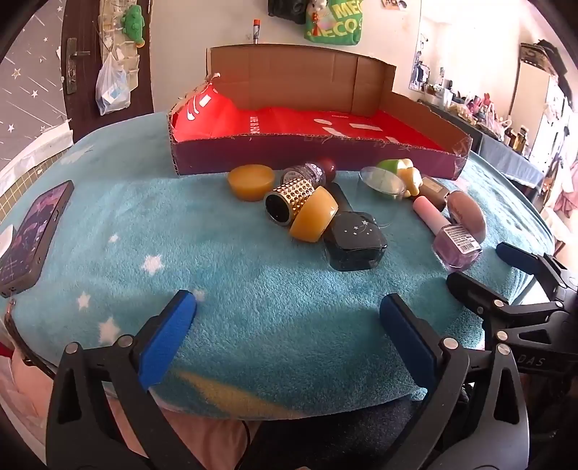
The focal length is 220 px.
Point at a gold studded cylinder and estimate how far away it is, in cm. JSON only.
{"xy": [287, 201], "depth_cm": 14.1}
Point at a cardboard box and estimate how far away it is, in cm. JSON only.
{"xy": [310, 154], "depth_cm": 19.8}
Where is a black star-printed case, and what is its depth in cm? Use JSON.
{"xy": [356, 246], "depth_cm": 12.0}
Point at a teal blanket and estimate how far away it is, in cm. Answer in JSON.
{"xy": [252, 282], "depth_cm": 11.8}
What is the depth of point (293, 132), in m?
0.284
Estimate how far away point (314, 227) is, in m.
0.129
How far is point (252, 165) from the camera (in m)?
0.182
